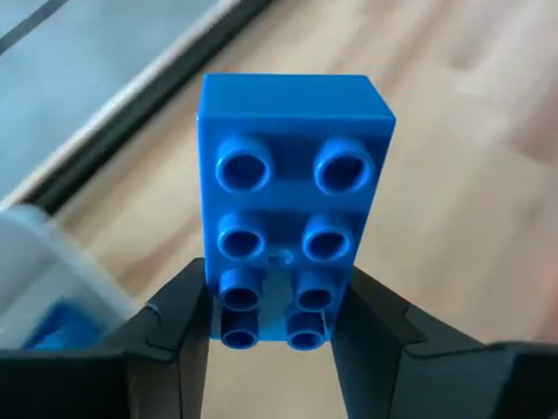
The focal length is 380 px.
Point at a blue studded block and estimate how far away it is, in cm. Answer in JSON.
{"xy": [292, 187], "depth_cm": 7.0}
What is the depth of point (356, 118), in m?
0.063
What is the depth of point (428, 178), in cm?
29.2
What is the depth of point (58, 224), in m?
0.295
